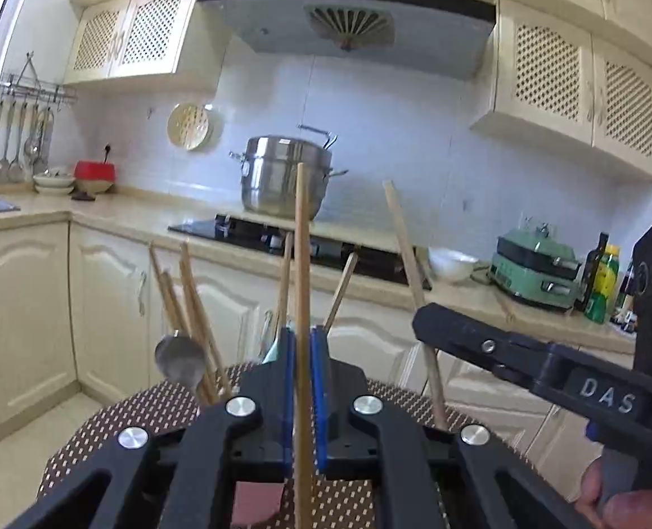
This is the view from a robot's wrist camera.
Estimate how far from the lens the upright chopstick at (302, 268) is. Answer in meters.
about 0.142 meters

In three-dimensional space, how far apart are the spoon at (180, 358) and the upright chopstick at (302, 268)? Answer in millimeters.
about 144 millimeters

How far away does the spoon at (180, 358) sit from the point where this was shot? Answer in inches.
about 9.0 inches

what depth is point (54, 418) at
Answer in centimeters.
about 89.8 centimeters

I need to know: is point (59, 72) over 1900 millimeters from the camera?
no

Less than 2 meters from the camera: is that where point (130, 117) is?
yes

